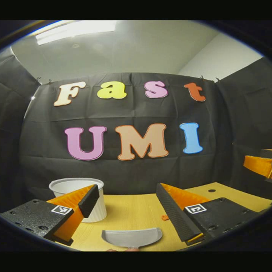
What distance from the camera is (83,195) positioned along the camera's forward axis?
9.9 cm

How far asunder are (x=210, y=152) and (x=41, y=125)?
1.322 meters

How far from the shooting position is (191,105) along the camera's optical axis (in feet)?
2.644

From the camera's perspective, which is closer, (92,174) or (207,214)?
(207,214)

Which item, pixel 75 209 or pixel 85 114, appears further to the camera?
pixel 85 114

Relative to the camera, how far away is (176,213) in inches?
2.78

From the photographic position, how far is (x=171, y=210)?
83 millimetres

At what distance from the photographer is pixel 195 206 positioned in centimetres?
6.5

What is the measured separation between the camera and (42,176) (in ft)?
2.202

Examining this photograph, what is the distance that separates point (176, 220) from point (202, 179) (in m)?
0.871

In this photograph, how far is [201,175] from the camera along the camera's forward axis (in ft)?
2.433

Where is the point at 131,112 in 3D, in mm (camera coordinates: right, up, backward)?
(-30, 174, -773)

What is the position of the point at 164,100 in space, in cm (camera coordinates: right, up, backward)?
(20.5, 28.3, -79.8)

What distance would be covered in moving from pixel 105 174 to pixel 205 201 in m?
0.714

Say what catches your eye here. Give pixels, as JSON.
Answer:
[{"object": "grey dustpan", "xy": [132, 238]}, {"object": "wooden desktop", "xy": [127, 215]}]

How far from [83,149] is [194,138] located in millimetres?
756

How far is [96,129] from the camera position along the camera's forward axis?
2.428 feet
